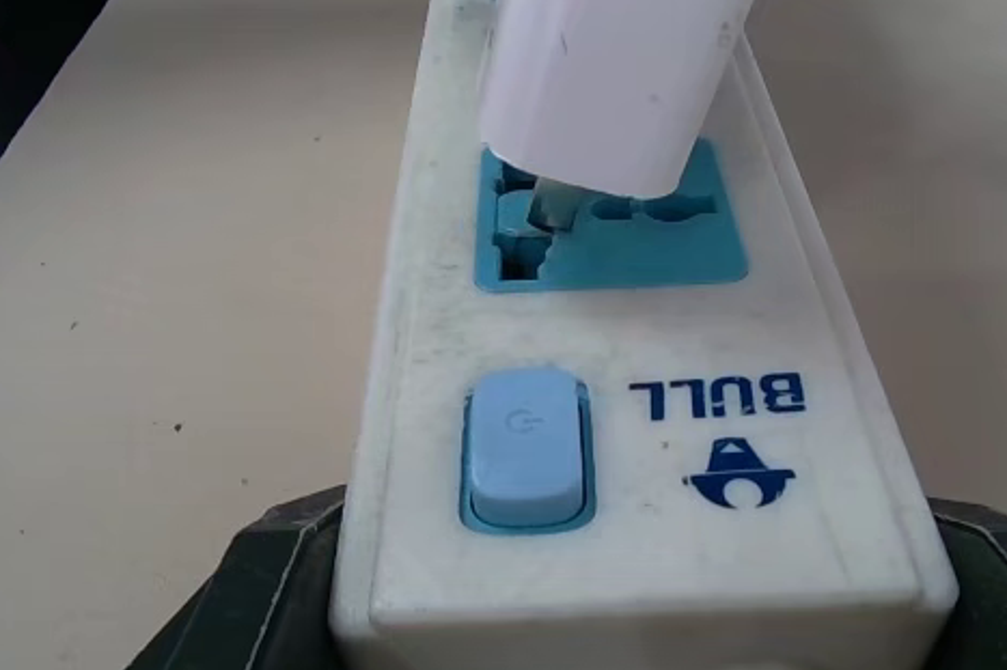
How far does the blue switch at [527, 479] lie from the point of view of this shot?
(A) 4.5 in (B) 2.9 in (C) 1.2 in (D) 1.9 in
(B) 2.9 in
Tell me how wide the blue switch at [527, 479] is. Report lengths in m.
0.011 m
